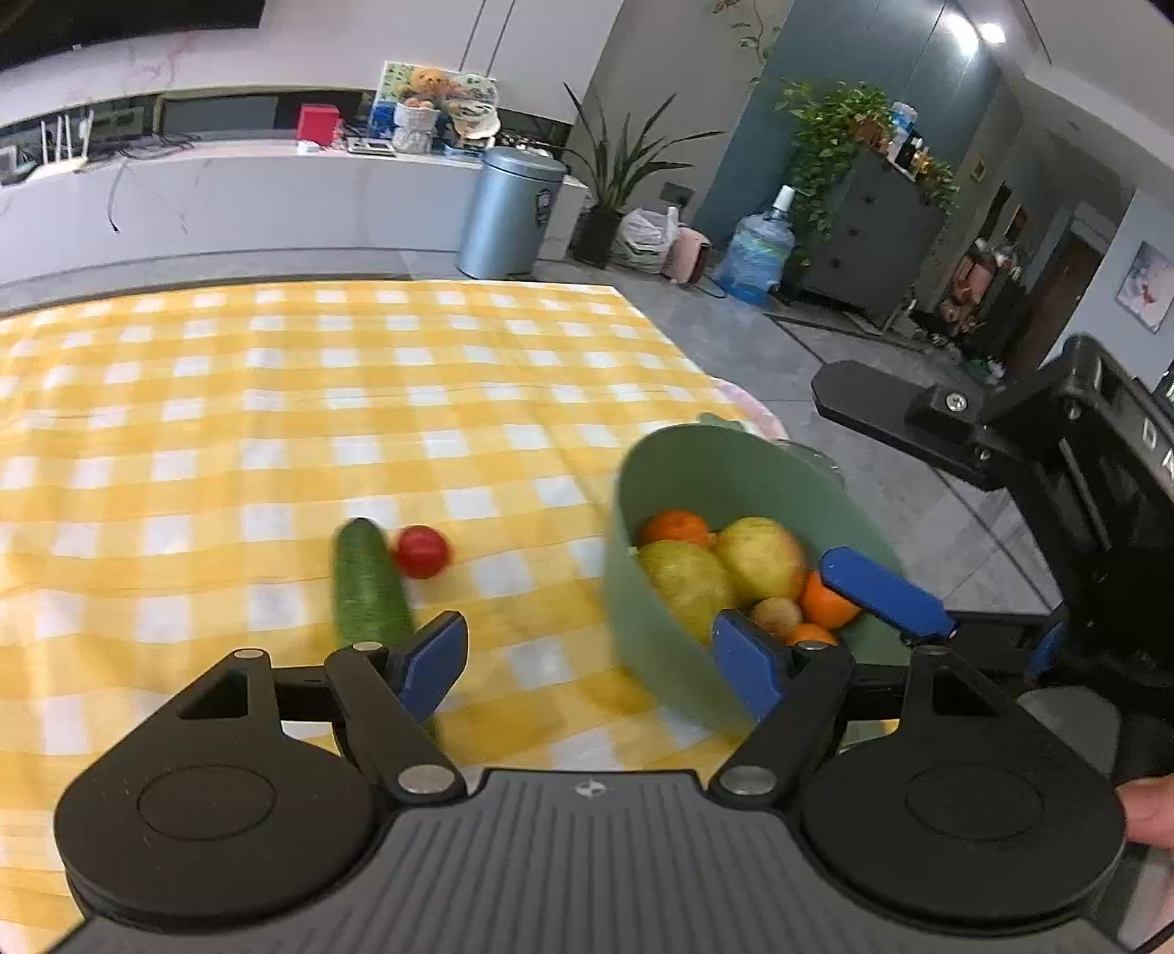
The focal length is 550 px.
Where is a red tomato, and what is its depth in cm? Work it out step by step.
Location: (422, 551)
Edges: (401, 532), (439, 571)
Apparent size = sqrt((439 - 401)^2 + (571 - 532)^2) = 54 px
Actual size ≈ 2.7 cm
Distance = focal length * actual size / apparent size = 550 * 2.7 / 54 = 27.5 cm
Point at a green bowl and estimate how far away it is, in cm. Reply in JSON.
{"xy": [723, 475], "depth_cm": 33.7}
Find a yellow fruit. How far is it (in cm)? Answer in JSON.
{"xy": [764, 561], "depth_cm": 29.4}
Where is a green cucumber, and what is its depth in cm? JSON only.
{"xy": [373, 607], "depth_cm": 21.1}
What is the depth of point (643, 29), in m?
1.459
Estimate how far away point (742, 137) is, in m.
1.970
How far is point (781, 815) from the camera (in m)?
0.053
